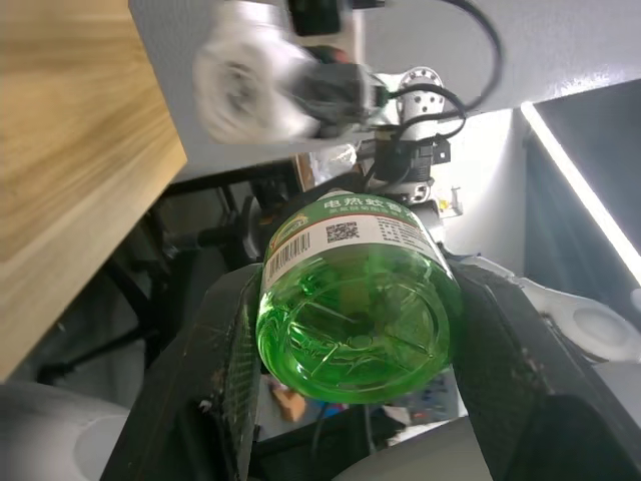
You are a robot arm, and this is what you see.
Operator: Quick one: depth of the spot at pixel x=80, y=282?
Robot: 33.6 cm
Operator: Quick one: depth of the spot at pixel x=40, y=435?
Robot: 27.9 cm
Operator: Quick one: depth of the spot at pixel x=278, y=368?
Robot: 8.6 cm
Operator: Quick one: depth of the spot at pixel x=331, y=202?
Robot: 9.2 cm
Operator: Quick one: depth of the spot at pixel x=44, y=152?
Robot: 33.3 cm
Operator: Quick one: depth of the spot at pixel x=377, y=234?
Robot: 7.8 cm
